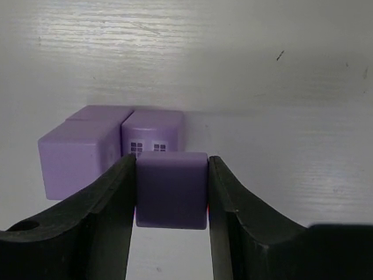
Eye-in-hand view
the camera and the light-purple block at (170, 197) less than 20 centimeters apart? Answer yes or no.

Yes

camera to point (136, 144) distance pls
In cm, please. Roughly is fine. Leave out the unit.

18

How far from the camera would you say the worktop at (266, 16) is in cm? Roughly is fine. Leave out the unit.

18

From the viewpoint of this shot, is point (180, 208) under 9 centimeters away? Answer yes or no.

No

